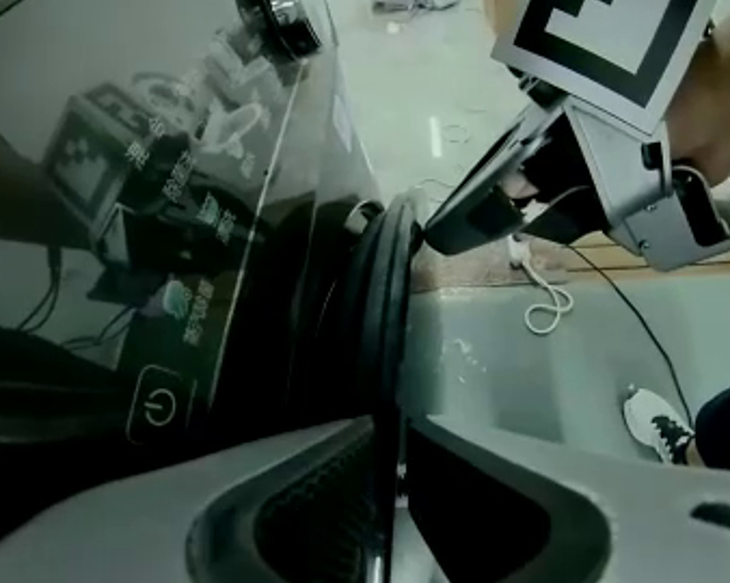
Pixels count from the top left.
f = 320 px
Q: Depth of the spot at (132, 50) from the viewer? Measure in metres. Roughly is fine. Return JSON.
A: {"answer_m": 0.06}
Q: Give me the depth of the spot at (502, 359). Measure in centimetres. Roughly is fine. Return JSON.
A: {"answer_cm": 77}
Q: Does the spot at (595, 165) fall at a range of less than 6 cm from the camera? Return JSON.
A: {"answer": false}
